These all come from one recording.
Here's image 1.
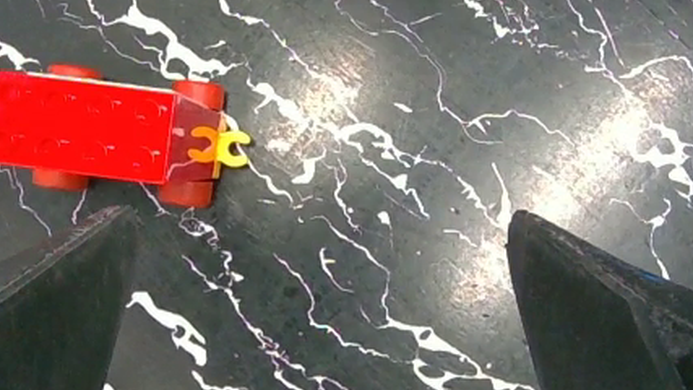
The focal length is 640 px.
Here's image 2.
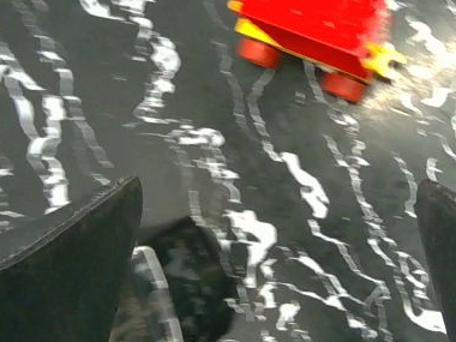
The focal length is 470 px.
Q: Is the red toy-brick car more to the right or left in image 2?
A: right
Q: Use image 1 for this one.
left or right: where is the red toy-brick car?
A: left
